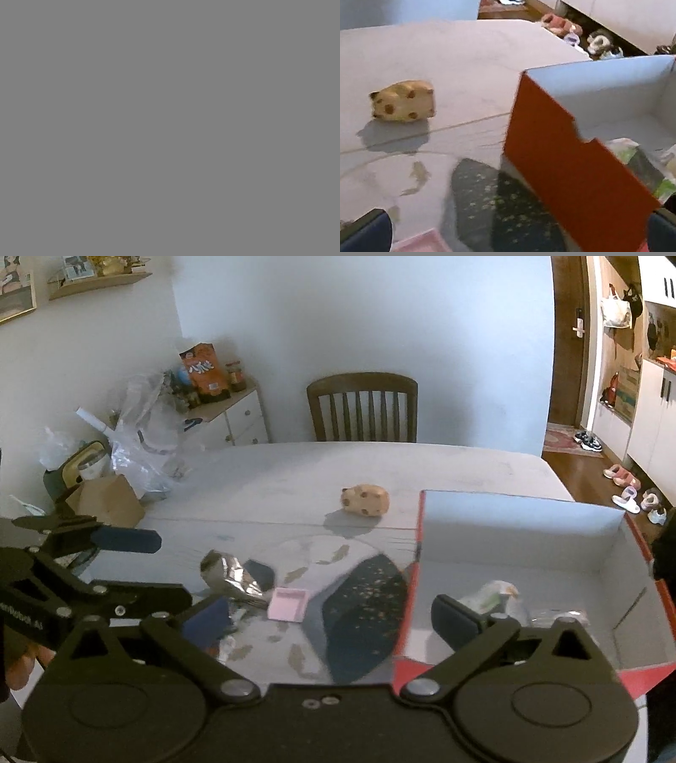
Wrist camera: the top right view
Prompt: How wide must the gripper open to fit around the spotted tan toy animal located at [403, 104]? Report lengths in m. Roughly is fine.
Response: 0.05 m

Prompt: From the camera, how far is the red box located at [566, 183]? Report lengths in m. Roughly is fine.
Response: 0.37 m

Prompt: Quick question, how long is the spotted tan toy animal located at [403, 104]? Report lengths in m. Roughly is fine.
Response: 0.07 m

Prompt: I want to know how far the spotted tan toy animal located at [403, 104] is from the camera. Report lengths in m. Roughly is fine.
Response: 0.43 m

